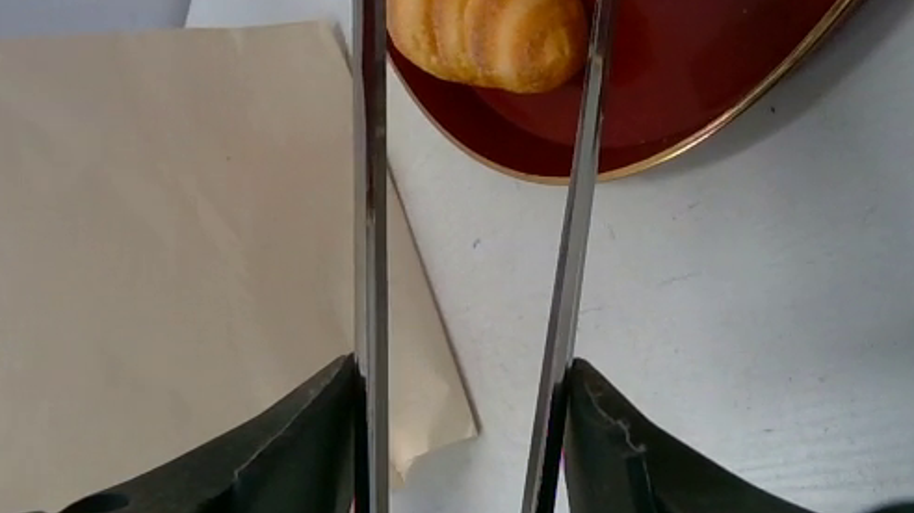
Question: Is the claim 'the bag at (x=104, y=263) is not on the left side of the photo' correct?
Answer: No

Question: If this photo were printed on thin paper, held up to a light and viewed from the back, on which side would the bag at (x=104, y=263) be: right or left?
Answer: Right

